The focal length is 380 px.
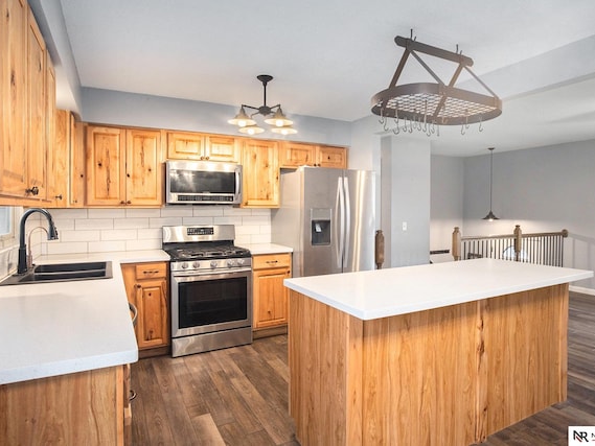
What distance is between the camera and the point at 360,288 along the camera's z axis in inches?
77.4

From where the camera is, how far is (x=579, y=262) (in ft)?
19.3

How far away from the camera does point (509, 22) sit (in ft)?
7.20

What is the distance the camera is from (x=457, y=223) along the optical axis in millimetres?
7774

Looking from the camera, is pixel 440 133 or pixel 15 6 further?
pixel 440 133

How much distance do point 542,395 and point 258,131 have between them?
2928 millimetres

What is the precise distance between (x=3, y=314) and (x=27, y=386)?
65cm

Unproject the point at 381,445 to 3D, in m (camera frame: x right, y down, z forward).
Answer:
(0.39, 1.04, 1.78)

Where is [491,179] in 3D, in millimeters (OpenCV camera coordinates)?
(3726, -840, 7209)

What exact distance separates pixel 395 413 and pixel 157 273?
7.96ft

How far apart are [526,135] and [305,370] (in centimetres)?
507

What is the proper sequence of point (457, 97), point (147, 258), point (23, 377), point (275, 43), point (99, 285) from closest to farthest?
point (23, 377) → point (457, 97) → point (99, 285) → point (275, 43) → point (147, 258)

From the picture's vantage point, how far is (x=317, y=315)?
195cm

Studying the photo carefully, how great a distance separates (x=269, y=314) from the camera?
3.95 m

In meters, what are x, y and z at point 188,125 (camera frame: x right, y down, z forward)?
(-1.08, -0.97, 3.86)

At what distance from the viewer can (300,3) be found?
206 centimetres

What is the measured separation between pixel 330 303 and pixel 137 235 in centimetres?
285

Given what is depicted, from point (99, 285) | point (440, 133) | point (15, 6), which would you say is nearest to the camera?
point (15, 6)

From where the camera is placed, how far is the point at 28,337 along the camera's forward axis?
128 cm

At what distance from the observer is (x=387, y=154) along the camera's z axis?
16.3 ft

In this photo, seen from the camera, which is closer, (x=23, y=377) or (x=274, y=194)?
(x=23, y=377)

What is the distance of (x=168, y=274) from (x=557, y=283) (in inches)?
118

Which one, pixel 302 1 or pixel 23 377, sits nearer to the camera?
pixel 23 377
